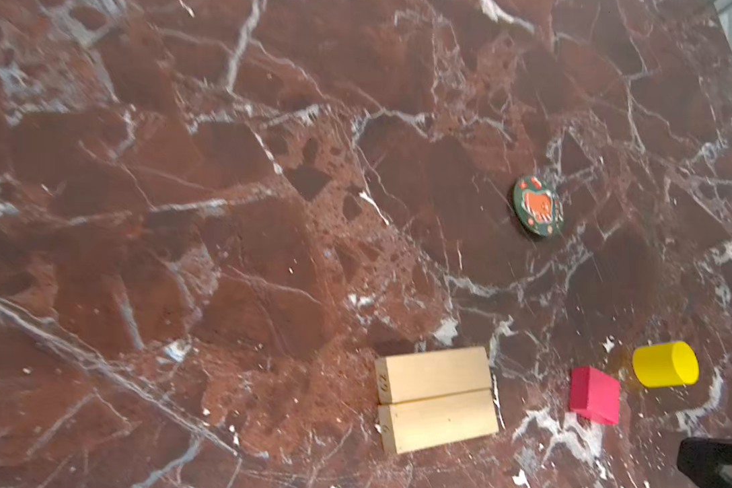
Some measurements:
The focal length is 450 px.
Which thirds line would the yellow cylinder at (664, 365) have to cross the centre of the frame to reach: right or left?
[A] right
[B] left
B
When the yellow cylinder at (664, 365) is pulled away from the green round badge at (539, 207), which side of the yellow cylinder at (664, 365) goes first, right or left?
[A] left
[B] right
B
If the green round badge at (539, 207) gets towed away from the middle of the image, which side goes last, right or left?
[A] left
[B] right
A
Suppose a fan blew on the magenta cube at (597, 392) from the side that faces the centre of the picture. Which way would it get pushed, right or left?
[A] right
[B] left
A
